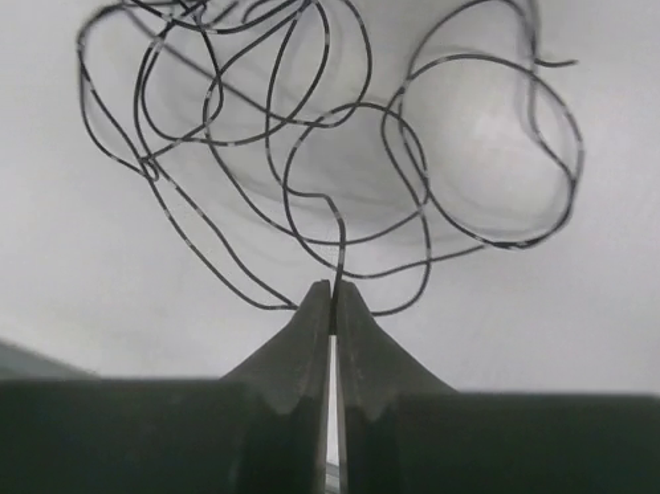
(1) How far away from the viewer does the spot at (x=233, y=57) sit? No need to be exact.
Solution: 7 in.
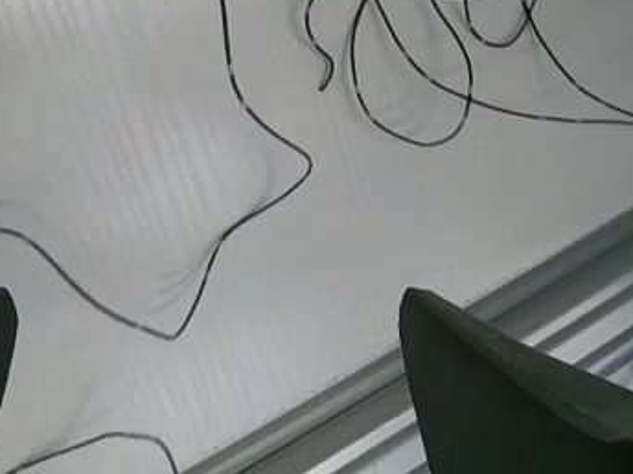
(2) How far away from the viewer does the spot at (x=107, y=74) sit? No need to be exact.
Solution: 9 in.
